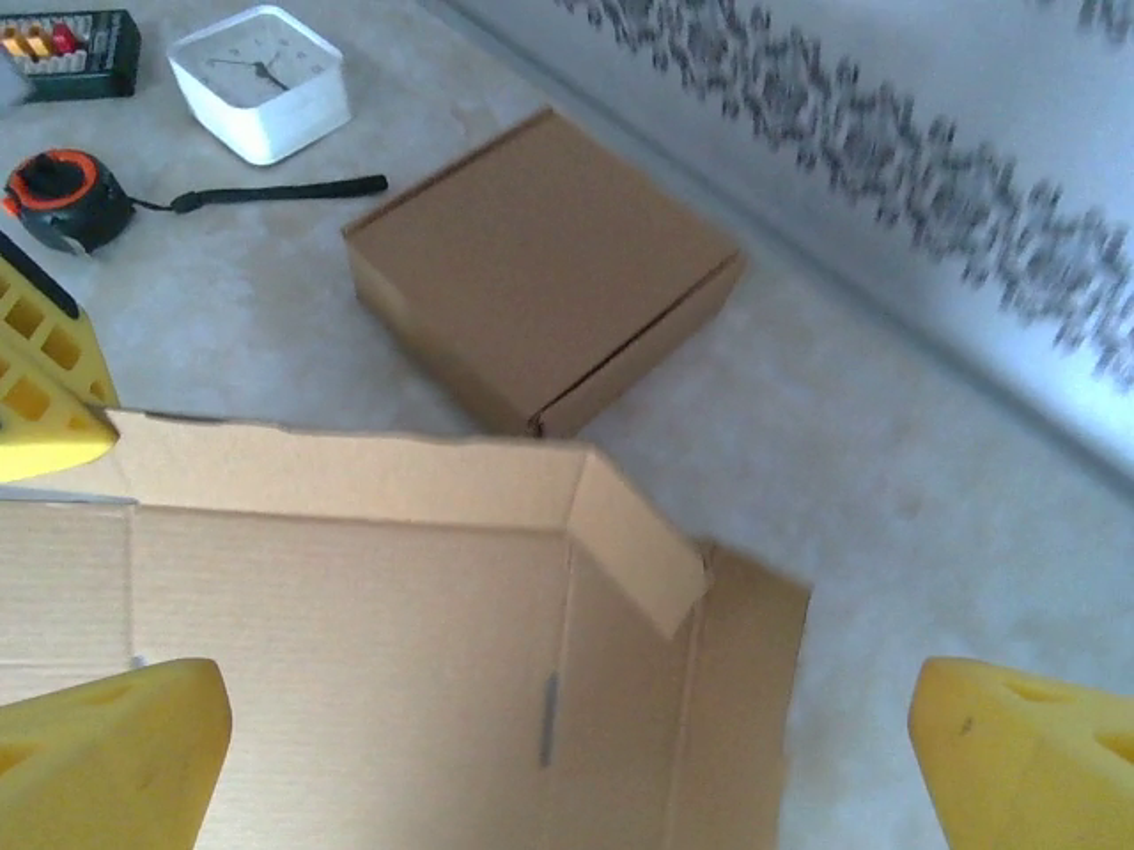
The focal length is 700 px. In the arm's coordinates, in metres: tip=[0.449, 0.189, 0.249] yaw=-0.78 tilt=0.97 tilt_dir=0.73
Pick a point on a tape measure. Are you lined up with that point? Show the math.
Tape measure: pixel (68, 192)
Where the gripper would land if lowered straight down: (523, 779)
Gap right in the picture ≈ -0.259 m
Gap up in the picture ≈ 0.291 m
Picture right, in the arm's axes = (cos(yaw), sin(yaw)) = (cos(-0.78), sin(-0.78)) = (0.711, -0.703)
Picture up, in the arm's axes = (-sin(yaw), cos(yaw)) = (0.703, 0.711)
Move = gap right * picture right + gap up * picture up = -0.259 * (0.711, -0.703) + 0.291 * (0.703, 0.711) = (0.020, 0.389) m
Goal = tip + move = (0.449, 0.189) + (0.020, 0.389) = (0.469, 0.578) m
Distance to move = sqrt(0.020^2 + 0.389^2) = 0.390 m
Lined up (within 0.02 m)? 0.390 >= 0.02, so no
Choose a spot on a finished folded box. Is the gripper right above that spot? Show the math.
Finished folded box: pixel (532, 282)
Where the gripper would land if lowered straight down: (523, 779)
Gap right in the picture ≈ -0.002 m
Gap up in the picture ≈ 0.226 m
Picture right, in the arm's axes = (cos(yaw), sin(yaw)) = (cos(-0.78), sin(-0.78)) = (0.711, -0.703)
Picture up, in the arm's axes = (-sin(yaw), cos(yaw)) = (0.703, 0.711)
Move = gap right * picture right + gap up * picture up = -0.002 * (0.711, -0.703) + 0.226 * (0.703, 0.711) = (0.157, 0.162) m
Goal = tip + move = (0.449, 0.189) + (0.157, 0.162) = (0.606, 0.351) m
Distance to move = sqrt(0.157^2 + 0.162^2) = 0.226 m
Lined up (within 0.02 m)? 0.226 >= 0.02, so no
